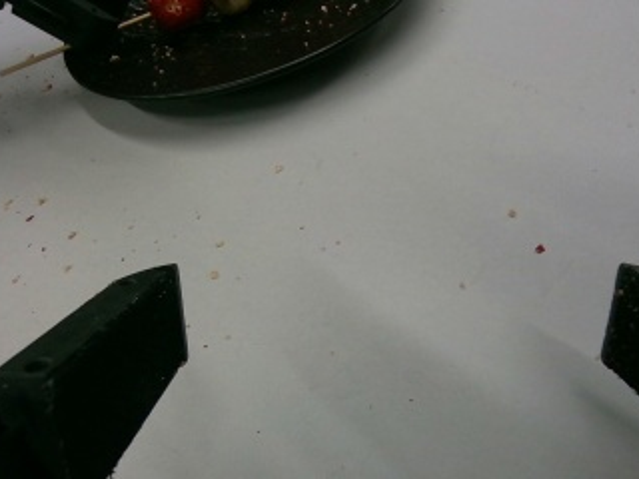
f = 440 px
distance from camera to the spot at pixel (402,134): 0.17 meters
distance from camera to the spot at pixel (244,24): 0.24 meters
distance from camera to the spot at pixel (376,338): 0.12 meters
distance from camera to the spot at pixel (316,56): 0.18 meters
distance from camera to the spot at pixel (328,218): 0.16 meters
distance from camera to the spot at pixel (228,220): 0.17 meters
